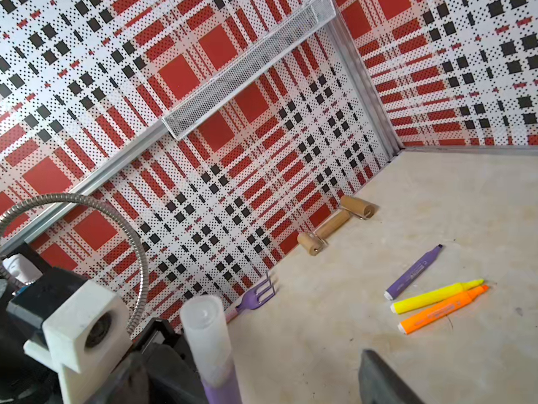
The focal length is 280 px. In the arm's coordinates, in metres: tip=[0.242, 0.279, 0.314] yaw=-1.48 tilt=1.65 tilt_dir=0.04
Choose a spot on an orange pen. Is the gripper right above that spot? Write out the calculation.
Orange pen: at (459, 300)
Going straight down, the gripper lands: below the image
Offset right in the image ~ 0.143 m
Offset up in the image ~ 0.245 m
Image right, in the arm's axes = (cos(yaw), sin(yaw)) = (cos(-1.48), sin(-1.48)) = (0.091, -0.996)
Image up, in the arm's axes = (-sin(yaw), cos(yaw)) = (0.996, 0.091)
Move = offset right * image right + offset up * image up = 0.143 * (0.091, -0.996) + 0.245 * (0.996, 0.091) = (0.257, -0.120) m
Target = tip + move = (0.242, 0.279) + (0.257, -0.120) = (0.499, 0.159) m
Distance to move = sqrt(0.257**2 + (-0.120)**2) = 0.284 m
Lined up (within 0.02 m)? 0.284 >= 0.02, so no
